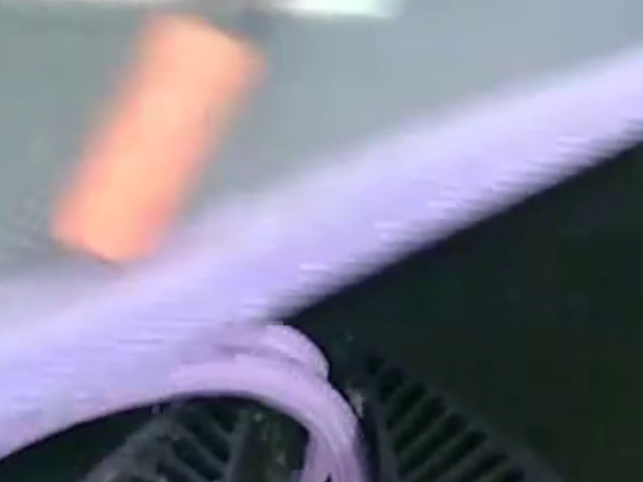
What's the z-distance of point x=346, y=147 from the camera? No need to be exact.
About 13 cm from the camera.
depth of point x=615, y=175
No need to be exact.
14 cm or so.
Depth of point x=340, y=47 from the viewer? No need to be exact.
I'd say 12 cm.
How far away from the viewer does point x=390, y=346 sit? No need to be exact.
Somewhere near 14 cm.
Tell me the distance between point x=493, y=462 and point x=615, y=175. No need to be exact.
Straight line: 6 cm.
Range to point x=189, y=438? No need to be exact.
Depth: 11 cm.
